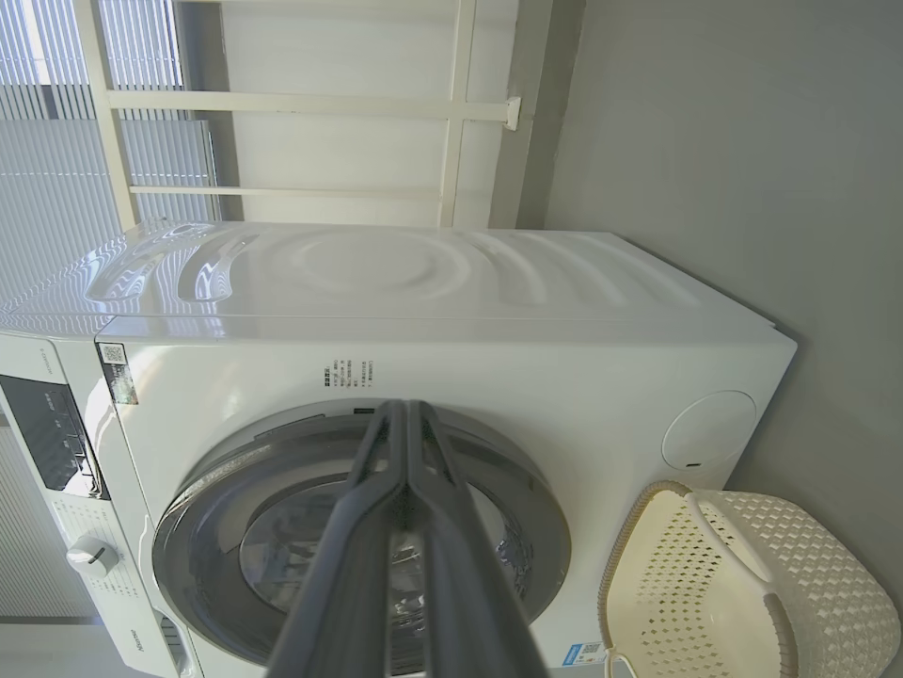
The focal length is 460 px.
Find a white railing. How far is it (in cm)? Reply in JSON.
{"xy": [452, 109], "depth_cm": 109.7}
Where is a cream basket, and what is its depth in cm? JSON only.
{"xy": [682, 601], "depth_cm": 58.1}
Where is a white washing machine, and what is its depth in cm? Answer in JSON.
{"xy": [198, 363], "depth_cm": 41.7}
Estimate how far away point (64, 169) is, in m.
1.207
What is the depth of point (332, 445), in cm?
42.3
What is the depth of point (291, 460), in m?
0.432
